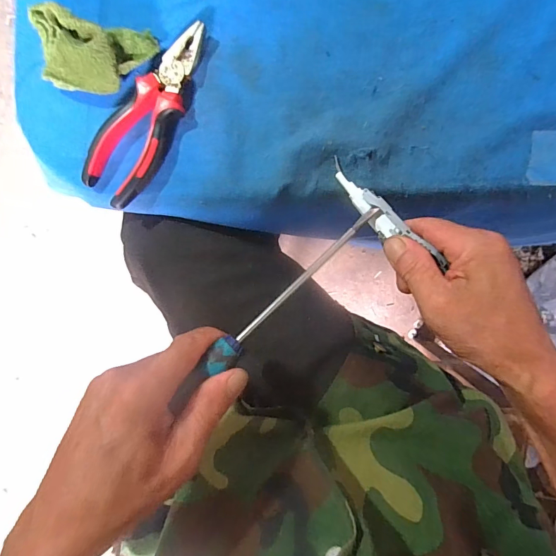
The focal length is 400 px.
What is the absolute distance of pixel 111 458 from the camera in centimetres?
22.1

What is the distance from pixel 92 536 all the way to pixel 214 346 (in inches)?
4.77

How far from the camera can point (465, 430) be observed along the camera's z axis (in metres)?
0.354

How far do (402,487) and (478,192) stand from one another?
0.780ft

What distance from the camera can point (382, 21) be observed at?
1.000 feet

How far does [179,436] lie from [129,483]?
3.5 centimetres

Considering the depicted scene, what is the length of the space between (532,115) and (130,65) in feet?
1.044

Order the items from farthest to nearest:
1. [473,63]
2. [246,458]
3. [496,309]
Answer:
[246,458]
[473,63]
[496,309]

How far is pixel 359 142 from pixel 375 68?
6.3 cm

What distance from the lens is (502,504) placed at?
342mm

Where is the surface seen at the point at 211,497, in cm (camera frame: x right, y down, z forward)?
(-5.8, 18.9, 35.3)

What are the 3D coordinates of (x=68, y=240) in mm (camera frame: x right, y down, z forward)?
(-584, -105, 1096)

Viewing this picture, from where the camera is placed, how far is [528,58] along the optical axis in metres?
0.296

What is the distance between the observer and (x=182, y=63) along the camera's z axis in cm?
31.4

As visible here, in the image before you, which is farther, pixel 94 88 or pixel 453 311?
pixel 94 88

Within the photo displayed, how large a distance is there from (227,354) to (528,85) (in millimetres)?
302

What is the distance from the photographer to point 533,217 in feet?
1.126

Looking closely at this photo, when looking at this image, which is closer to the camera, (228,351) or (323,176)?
(228,351)

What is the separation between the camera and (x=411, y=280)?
278 mm

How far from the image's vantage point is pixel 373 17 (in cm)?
30.6

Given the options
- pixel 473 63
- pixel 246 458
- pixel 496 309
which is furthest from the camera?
pixel 246 458

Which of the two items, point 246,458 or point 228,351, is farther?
point 246,458

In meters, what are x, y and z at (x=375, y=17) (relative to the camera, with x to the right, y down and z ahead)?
(0.077, -0.207, 0.305)
